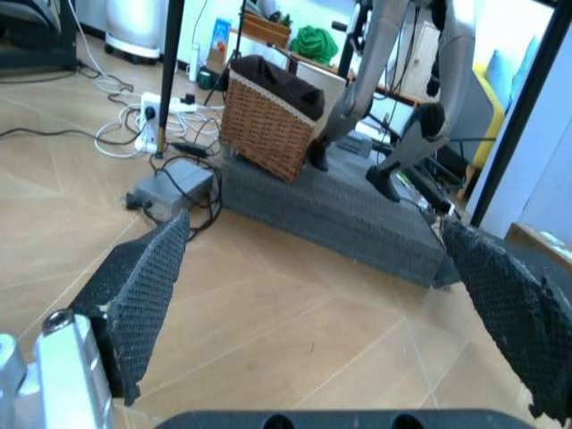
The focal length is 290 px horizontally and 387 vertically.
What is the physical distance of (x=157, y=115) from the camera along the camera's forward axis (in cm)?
110.5

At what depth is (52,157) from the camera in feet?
2.958

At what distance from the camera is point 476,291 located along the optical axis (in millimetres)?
104

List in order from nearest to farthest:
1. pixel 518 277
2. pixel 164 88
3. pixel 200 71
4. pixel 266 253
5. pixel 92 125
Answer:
pixel 518 277, pixel 266 253, pixel 164 88, pixel 92 125, pixel 200 71

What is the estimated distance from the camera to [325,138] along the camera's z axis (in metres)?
1.210

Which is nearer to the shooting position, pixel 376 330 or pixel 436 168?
pixel 376 330

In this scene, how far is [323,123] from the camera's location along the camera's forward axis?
131.7cm

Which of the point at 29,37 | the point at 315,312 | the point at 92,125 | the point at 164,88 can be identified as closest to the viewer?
the point at 315,312

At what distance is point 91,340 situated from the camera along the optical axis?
2.55 inches

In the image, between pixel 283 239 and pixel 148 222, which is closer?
pixel 148 222

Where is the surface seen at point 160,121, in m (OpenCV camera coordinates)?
(-0.462, -0.264, 1.074)

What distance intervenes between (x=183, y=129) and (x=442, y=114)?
1144mm

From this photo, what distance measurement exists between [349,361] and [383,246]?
40.2 cm

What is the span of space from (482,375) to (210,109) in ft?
5.528

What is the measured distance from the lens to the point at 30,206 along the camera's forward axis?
0.715 m

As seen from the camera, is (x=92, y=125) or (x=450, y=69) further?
(x=92, y=125)

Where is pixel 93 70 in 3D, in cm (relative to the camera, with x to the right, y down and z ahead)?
(-115.1, -66.1, 172.5)

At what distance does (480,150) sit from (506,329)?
7.262 feet

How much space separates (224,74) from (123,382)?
2443mm

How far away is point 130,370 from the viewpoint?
7.4 centimetres

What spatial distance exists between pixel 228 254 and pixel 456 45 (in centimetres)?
89.9

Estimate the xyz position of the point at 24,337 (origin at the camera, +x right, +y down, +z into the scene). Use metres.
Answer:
(-0.437, 0.152, 0.481)

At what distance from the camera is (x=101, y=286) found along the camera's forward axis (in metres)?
0.073
